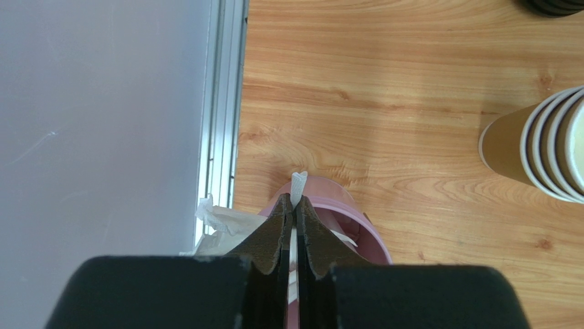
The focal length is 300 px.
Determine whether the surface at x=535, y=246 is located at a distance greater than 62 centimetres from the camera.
No.
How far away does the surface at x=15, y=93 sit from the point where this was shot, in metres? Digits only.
0.152
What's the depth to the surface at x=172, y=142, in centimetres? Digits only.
31.7
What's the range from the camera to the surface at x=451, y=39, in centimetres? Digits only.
31.3
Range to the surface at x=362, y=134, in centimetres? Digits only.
32.7
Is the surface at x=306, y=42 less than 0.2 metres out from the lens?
No.
